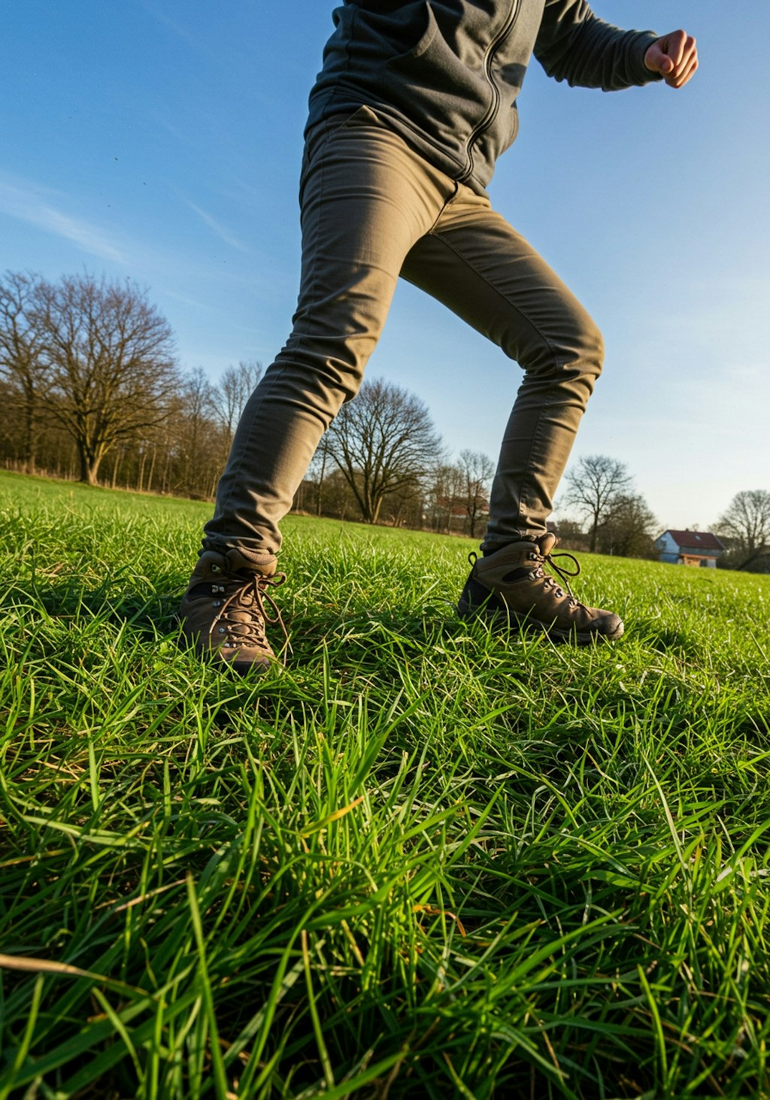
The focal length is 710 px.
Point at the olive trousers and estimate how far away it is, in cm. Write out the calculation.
Pixel: (349, 318)
Opposite edges: (276, 553), (458, 183)
Size in the image = √((458 - 276)² + (553 - 183)²) = 412 px
Actual size ≈ 66.5 cm
Depth = focal length × actual size / size in the image = 710 × 66.5 / 412 = 114.6 cm
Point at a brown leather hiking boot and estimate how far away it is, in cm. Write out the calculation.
Pixel: (532, 595)
Opposite edges: (471, 571), (620, 631)
Size in the image = √((620 - 471)² + (631 - 571)²) = 161 px
Actual size ≈ 29.5 cm
Depth = focal length × actual size / size in the image = 710 × 29.5 / 161 = 130.1 cm
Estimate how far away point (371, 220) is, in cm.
110.7
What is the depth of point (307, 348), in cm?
110.6
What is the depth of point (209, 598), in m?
1.086
